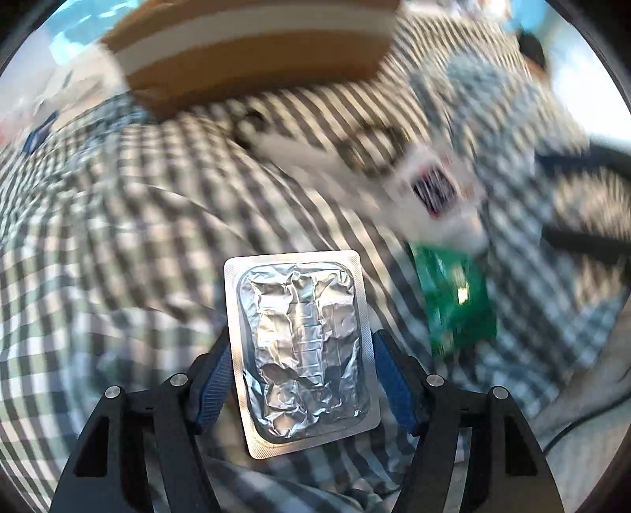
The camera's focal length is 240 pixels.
| pixel <398, 120> or pixel <182, 131> nearer camera | Pixel <182, 131>. |
| pixel <262, 211> farther than pixel <187, 234> by | 2.5 cm. |
| pixel <421, 76> depth from viewpoint | 21.3 cm. |
